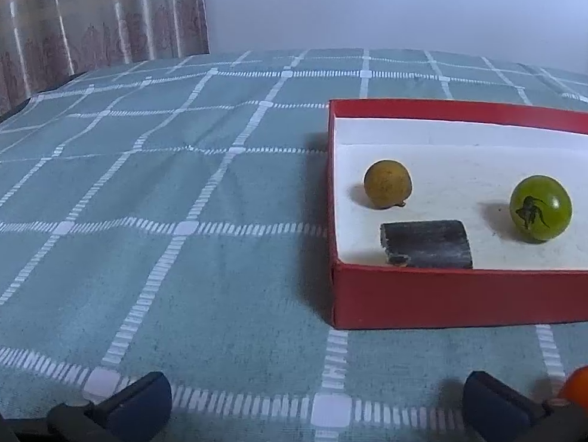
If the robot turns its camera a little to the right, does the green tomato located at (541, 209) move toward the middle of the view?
Yes.
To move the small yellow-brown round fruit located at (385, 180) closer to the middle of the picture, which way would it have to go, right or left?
Left.
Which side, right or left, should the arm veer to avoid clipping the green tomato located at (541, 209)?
Left.
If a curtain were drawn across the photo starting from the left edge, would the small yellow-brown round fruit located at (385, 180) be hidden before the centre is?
No.
